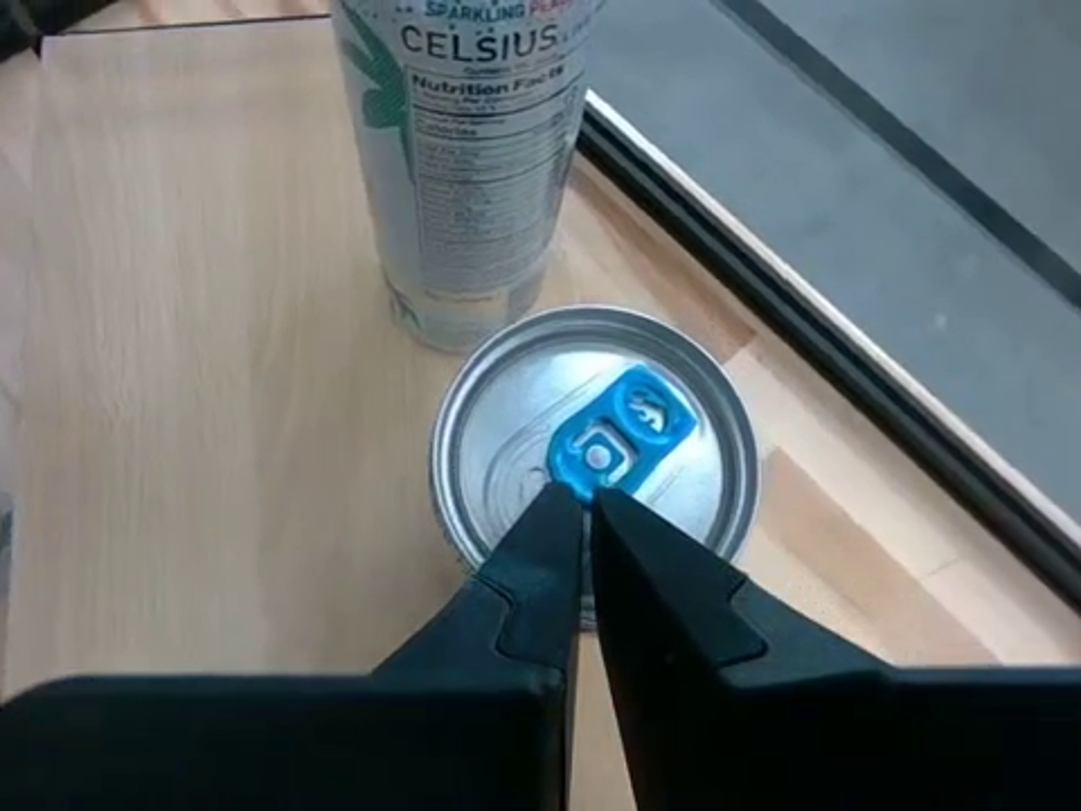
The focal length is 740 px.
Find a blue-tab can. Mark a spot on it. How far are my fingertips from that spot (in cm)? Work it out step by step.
Where the fingertips would meet: pixel (601, 524), depth ~ 10.9 cm
Blue-tab can: pixel (591, 402), depth ~ 12.6 cm
Forward = object depth - fingertip depth = 12.6 - 10.9 = 1.7 cm
Right of the fingertips ~ 0.0 cm
Down from the fingertips ~ -1.8 cm
Total distance = sqrt(forward**2 + right**2 + down**2) = sqrt(1.7**2 + 0.0**2 + (-1.8)**2) = 2.5 cm
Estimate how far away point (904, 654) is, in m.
0.381
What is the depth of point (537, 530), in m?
0.088
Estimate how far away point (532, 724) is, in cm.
3.4
